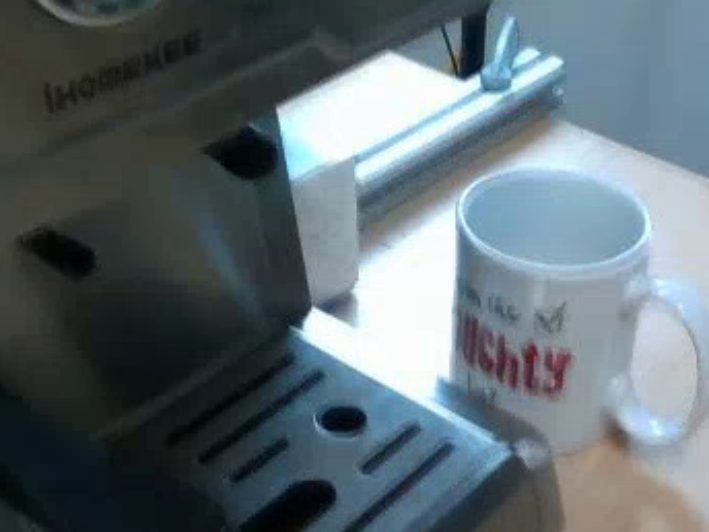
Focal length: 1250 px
Prompt: What's the depth to the holder at (x=60, y=516)? In inches, please. Just the number.
Response: 8.9

Prompt: What's the depth to the drip tray at (x=390, y=454)? In inches, please. Just the number.
Response: 17.5

Prompt: What's the depth to the espresso machine at (x=102, y=60)? In inches, please. Just the number.
Response: 9.8

Prompt: What's the depth to the mug at (x=547, y=306)? In inches, please. Just the number.
Response: 19.0

